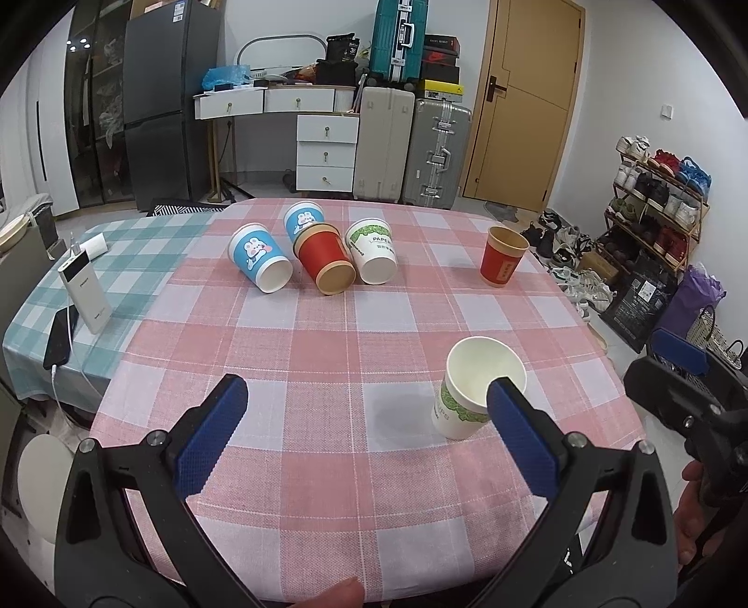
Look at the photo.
the blue cup at (253,249) span across:
5.9 cm
estimated depth of the red cup at (499,254):
41.5 cm
the blue cup at (253,249) z-depth:
35.9 cm
the green checked cloth at (146,248) depth:
59.0 cm
the green checked cloth at (146,248) to the pink checked cloth at (336,480) straight line:
73.0 cm
